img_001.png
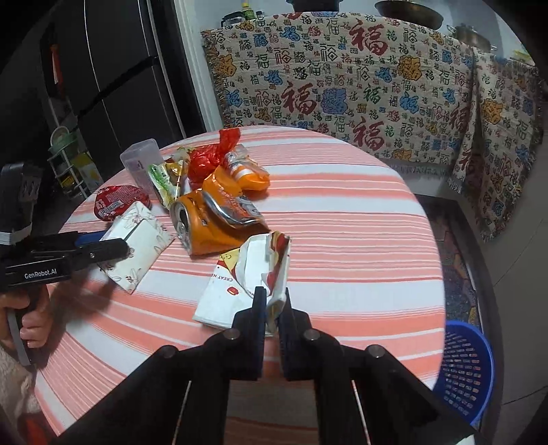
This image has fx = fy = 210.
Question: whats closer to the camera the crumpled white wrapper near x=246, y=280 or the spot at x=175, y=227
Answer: The crumpled white wrapper near x=246, y=280.

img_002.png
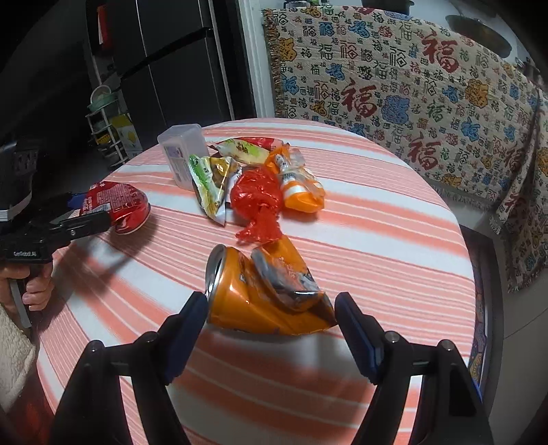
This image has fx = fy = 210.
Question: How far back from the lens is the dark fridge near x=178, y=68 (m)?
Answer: About 0.61m.

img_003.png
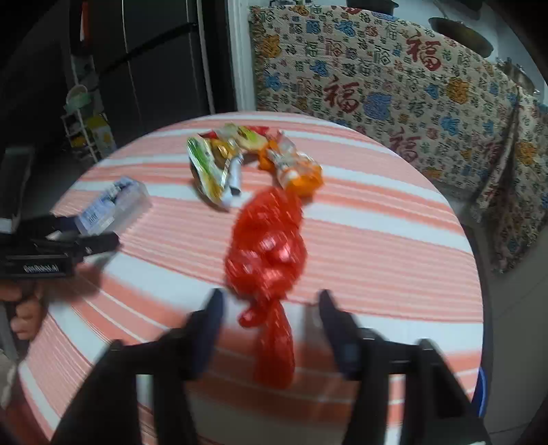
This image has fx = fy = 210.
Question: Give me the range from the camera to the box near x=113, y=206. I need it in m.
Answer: About 0.18m.

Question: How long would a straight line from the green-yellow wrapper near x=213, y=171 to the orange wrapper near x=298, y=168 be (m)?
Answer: About 0.09m.

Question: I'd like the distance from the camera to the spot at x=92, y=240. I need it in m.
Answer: About 0.14m.

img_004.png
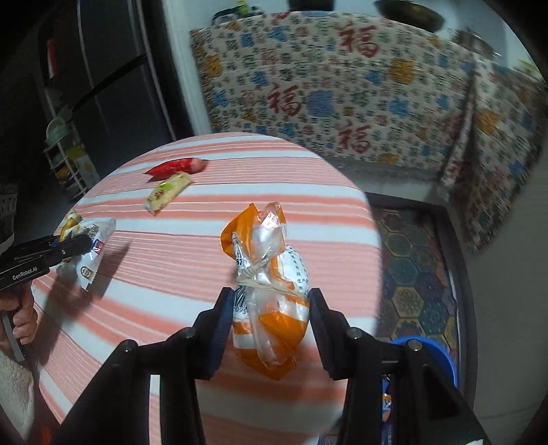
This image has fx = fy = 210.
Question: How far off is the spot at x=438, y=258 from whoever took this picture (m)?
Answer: About 0.68m.

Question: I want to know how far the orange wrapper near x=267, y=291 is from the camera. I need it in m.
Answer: About 0.11m.

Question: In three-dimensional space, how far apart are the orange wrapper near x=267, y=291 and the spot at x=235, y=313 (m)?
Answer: About 0.02m.

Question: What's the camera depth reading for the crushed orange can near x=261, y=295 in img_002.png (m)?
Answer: About 0.11m.

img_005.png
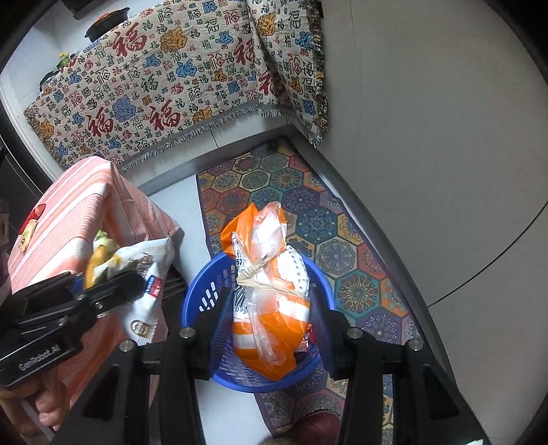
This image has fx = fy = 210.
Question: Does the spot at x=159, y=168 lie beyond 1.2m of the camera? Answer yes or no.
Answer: No.

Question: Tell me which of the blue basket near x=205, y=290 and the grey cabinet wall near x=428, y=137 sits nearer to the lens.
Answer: The grey cabinet wall.

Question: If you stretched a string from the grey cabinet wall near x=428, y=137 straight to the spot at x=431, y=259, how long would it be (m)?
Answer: About 0.24m.

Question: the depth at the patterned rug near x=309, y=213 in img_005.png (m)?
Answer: About 0.71m.

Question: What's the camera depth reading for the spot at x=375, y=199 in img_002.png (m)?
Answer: About 0.23m.

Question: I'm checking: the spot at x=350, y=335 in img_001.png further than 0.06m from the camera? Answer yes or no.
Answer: Yes.

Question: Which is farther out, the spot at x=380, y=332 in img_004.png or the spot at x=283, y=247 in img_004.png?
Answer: The spot at x=380, y=332 in img_004.png.

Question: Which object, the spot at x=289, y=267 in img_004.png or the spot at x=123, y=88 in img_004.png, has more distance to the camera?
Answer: The spot at x=123, y=88 in img_004.png.

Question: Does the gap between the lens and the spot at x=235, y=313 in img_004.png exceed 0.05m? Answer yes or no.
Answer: Yes.

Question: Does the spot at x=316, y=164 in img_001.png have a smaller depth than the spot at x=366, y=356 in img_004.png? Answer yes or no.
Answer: No.

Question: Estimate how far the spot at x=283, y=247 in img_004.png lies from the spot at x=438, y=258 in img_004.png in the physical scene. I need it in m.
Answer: About 0.89m.

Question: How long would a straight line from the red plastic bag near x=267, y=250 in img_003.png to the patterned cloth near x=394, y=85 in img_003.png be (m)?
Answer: About 0.67m.

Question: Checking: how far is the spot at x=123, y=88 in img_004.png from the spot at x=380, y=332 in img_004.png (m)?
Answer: About 1.36m.

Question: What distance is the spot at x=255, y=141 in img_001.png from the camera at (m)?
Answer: About 0.38m.

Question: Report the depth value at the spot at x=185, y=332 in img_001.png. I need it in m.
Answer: About 0.14m.

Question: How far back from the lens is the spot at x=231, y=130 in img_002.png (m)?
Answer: About 0.41m.

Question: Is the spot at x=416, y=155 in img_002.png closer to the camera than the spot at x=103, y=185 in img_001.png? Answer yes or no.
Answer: No.

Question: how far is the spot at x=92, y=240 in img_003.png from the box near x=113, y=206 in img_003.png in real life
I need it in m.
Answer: About 0.05m.

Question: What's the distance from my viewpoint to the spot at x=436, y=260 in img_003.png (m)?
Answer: About 0.16m.

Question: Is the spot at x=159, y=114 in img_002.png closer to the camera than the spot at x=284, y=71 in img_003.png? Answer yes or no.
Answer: No.

